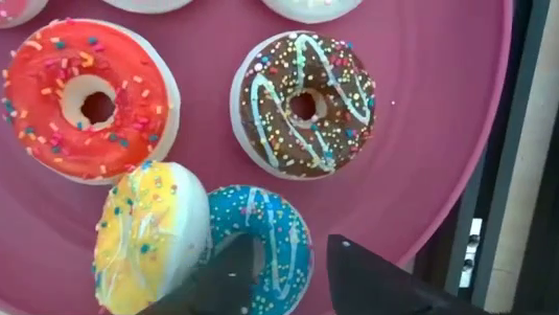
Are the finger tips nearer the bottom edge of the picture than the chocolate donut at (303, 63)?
Yes
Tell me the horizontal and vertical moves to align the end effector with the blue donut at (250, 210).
0.015 m to the left and 0.013 m up
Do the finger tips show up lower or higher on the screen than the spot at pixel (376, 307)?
Higher
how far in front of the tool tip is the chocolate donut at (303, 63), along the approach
About 0.020 m
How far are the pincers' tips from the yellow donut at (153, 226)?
About 0.047 m
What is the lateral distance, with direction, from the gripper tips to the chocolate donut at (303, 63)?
0.002 m to the right
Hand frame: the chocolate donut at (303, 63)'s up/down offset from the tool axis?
0.056 m up
